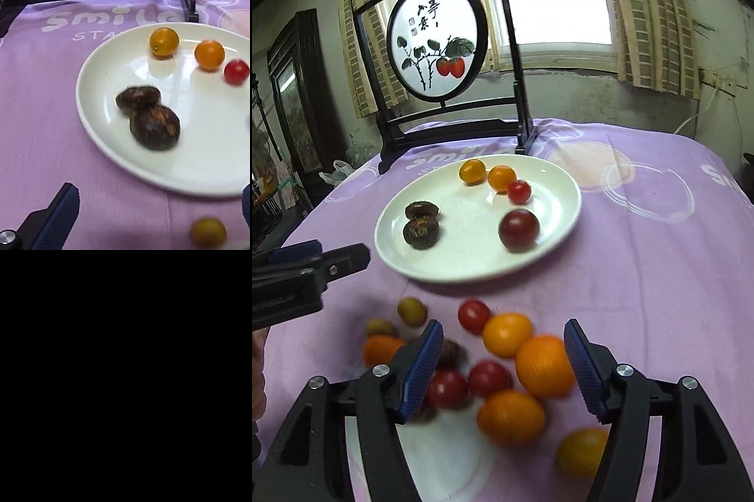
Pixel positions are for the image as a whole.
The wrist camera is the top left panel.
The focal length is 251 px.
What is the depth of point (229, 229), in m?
0.189
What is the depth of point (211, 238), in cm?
16.7
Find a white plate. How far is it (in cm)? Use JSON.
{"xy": [204, 176], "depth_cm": 21.4}
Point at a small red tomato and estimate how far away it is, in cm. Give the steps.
Location: (235, 71)
Edges: (227, 63), (245, 81)
Size in the image = sqrt((245 - 227)**2 + (81 - 63)**2) = 25 px
Physical size ~ 3.0 cm
Depth = focal length * physical size / size in the image = 251 * 3.0 / 25 = 30.1 cm
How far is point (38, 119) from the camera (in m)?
0.246
